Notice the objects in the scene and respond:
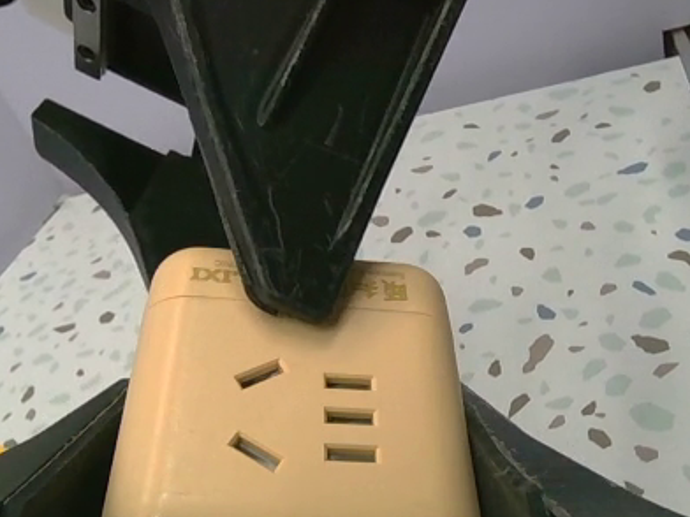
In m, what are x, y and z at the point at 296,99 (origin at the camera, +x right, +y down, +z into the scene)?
(-0.009, -0.029, 0.125)

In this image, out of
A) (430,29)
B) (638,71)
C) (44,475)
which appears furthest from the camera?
(638,71)

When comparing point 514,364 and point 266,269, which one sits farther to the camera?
point 514,364

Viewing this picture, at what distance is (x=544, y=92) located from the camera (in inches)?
25.35

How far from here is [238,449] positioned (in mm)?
102

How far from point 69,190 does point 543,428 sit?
29.68 inches

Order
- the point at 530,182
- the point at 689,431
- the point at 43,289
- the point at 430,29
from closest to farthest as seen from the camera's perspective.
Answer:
the point at 430,29 < the point at 689,431 < the point at 530,182 < the point at 43,289

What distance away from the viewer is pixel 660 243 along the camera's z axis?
1.424 feet

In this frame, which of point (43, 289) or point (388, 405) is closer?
point (388, 405)

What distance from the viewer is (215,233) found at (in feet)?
0.692

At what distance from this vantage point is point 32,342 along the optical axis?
612 millimetres

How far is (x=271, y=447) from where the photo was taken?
0.101 metres

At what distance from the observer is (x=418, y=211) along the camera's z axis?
1.838 feet

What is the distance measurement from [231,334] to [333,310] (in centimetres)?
1.7

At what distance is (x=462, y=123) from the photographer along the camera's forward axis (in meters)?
0.655

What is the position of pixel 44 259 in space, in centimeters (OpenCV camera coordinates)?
(-32.9, 0.1, 74.3)

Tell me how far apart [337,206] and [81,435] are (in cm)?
5.6

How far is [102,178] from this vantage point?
0.677 feet

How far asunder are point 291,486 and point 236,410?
0.015m

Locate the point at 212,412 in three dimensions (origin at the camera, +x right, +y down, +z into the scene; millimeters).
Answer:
(-20, 23, 103)

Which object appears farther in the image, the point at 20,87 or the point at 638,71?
the point at 20,87

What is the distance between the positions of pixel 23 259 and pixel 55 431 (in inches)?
28.71

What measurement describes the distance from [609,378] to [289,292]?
30.1 centimetres
